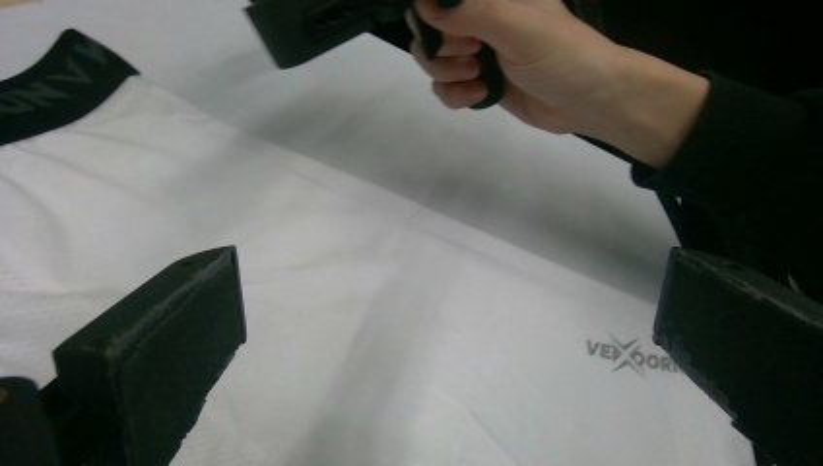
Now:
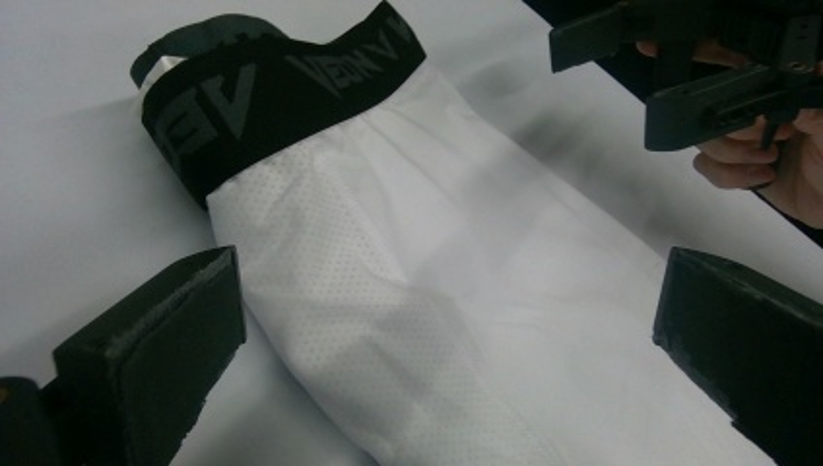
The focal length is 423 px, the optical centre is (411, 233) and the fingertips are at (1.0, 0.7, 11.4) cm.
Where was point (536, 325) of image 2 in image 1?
[261, 299]
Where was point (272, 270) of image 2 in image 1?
out of view
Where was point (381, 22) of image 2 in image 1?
[67, 50]
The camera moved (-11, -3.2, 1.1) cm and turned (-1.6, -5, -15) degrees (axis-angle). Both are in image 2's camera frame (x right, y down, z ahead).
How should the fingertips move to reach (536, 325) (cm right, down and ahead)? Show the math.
In image 1: (261, 299)
Lens distortion: small
Corrected for the turn = (261, 299) rotated by (1.6, 5, 15) degrees = (291, 250)
Disparity in x = 291 - 536 = -245 px
Pixels from centre = 291 - 411 = -120 px
Depth = (focal length × move right - pixels from centre × move ahead) / disparity = (423 × (-11) - (-120) × 1.1) / (-245) = (-4653 - (-132)) / (-245) = -4521 / (-245) = 18.5 cm
Right of the camera = (x - centre x) × depth / focal length = (536 - 411) × 18.5 / 423 = 5.5 cm
Down from the camera = (y - centre y) × depth / focal length = (325 - 233) × 18.5 / 423 = 4.0 cm
Offset = (right, down, depth) - fingertips = (5.5, 4.0, 18.5) - (1.0, 0.7, 11.4) = (4.5, 3.3, 7.1) cm
Between the fingers? no
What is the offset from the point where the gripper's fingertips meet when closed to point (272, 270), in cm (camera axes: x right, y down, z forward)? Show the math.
In image 1: out of view, so can't triangulate
Depth ≈ 13.1 cm
Right of the camera = (x - centre x) × depth / focal length = (272 - 411) × 13.1 / 423 = -4.3 cm
Down from the camera = (y - centre y) × depth / focal length = (270 - 233) × 13.1 / 423 = 1.1 cm
Offset = (right, down, depth) - fingertips = (-4.3, 1.1, 13.1) - (1.0, 0.7, 11.4) = (-5.3, 0.4, 1.7) cm
Between the fingers? no
